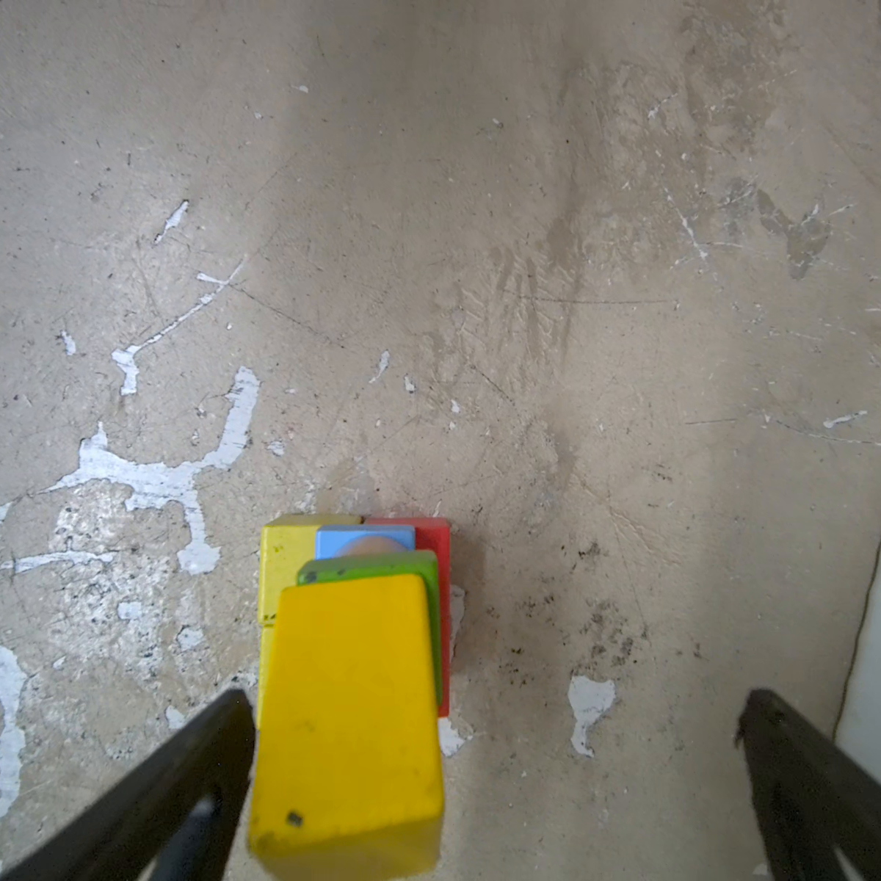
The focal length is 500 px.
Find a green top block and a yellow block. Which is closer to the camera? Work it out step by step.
Green top block: at (418, 561), depth ≈ 11.4 cm
Yellow block: at (349, 791), depth ≈ 7.9 cm
Comparison: 7.9 < 11.4
Closer to the camera: yellow block
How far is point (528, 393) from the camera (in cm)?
20.7
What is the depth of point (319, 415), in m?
0.190
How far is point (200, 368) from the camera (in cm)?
18.3
